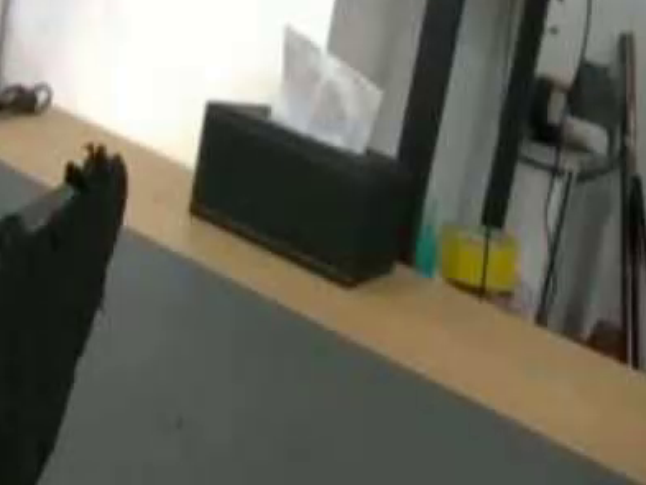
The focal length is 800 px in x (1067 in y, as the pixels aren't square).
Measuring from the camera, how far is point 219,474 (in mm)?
448

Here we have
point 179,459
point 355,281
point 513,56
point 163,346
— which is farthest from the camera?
point 513,56

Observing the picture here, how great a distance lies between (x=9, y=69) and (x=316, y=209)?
65.8cm

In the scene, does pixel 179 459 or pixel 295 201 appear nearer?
pixel 179 459

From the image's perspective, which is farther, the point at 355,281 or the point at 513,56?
the point at 513,56

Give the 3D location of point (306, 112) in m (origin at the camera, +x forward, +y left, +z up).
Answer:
(0.865, 0.015, 0.106)

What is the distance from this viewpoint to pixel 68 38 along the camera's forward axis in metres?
1.180

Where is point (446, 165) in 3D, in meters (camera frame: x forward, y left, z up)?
(1.363, -0.216, 0.101)

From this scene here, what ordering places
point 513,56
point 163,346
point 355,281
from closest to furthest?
point 163,346 → point 355,281 → point 513,56

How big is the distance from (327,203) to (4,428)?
2.328 ft

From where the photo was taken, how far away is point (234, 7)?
3.415 feet

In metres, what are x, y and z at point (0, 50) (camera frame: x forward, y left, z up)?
(1.223, 0.478, 0.217)

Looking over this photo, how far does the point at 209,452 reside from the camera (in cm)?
46.3

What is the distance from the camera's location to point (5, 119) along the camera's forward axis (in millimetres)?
1033

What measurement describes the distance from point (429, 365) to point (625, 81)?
2426mm

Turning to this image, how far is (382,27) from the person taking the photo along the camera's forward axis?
1090mm

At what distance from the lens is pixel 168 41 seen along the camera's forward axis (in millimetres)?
1095

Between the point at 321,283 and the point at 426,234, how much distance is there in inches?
20.91

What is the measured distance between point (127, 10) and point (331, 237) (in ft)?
1.595

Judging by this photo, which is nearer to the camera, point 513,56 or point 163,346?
point 163,346

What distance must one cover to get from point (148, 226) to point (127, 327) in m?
0.260

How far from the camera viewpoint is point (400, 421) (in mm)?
551

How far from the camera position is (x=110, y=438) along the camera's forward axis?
450 millimetres
